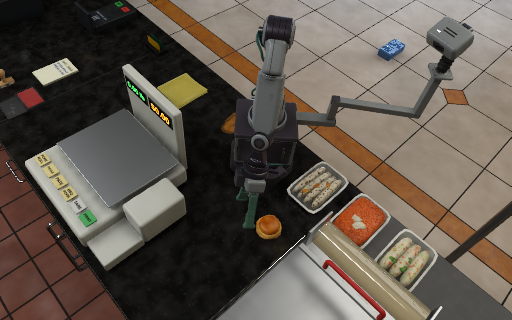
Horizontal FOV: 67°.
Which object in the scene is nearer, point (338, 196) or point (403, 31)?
point (338, 196)

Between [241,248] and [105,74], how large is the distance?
0.965 meters

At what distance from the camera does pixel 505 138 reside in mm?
2855

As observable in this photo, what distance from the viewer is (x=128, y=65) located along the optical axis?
4.044 feet

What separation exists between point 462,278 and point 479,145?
1.914 meters

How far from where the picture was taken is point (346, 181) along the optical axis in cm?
136.7

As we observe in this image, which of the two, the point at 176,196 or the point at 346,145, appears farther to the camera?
the point at 346,145

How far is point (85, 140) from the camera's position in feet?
4.201

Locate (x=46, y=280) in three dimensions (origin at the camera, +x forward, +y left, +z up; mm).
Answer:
(1985, 1070, -616)

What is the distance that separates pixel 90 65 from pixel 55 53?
0.580 ft

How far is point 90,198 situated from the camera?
3.866ft

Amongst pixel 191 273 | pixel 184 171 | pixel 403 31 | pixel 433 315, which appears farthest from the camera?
pixel 403 31

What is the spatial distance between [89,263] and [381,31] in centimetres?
327.3

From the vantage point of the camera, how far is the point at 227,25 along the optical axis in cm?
342.8

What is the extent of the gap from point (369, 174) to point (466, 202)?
2.058 feet

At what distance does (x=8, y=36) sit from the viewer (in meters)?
1.731

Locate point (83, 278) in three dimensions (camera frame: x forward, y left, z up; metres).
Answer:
(2.005, 0.890, -0.611)

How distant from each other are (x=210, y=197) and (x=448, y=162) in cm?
201.1

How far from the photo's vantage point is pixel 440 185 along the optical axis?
8.359 ft

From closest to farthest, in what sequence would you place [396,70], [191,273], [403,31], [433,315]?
[433,315] < [191,273] < [396,70] < [403,31]

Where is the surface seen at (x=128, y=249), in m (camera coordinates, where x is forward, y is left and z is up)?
(1.130, 0.371, -0.260)

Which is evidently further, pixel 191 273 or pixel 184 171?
pixel 184 171

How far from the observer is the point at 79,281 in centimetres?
199.4
